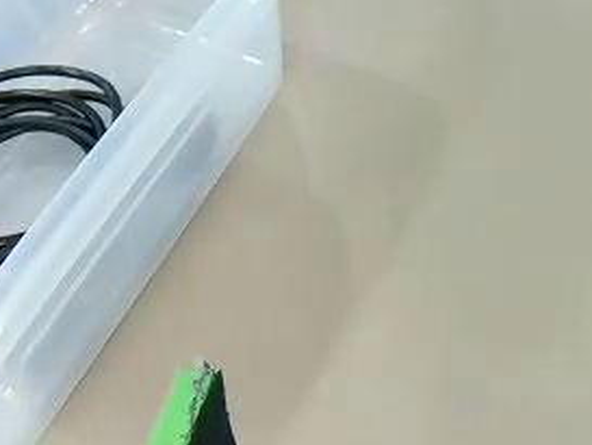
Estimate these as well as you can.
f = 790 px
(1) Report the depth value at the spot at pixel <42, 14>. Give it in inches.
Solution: I'd estimate 19.8 in.
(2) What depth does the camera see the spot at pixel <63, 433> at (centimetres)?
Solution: Around 38.3 cm.
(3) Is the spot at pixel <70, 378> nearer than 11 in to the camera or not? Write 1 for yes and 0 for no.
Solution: 0
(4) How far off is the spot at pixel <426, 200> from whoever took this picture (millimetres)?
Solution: Roughly 417 mm.
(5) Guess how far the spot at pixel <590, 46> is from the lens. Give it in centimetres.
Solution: 45.5 cm from the camera.
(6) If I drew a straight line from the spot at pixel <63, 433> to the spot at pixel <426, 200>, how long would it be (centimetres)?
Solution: About 22.7 cm.
